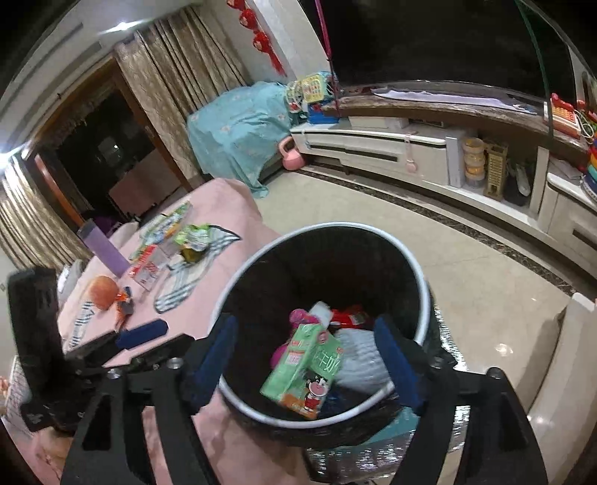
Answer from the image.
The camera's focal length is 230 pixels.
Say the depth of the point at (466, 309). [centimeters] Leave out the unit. 55.8
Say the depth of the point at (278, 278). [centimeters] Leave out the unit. 27.9
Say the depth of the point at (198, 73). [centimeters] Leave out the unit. 164.8
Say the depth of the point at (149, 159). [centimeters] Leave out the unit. 283.8
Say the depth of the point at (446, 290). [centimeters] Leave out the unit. 63.0
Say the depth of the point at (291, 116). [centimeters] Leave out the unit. 146.6
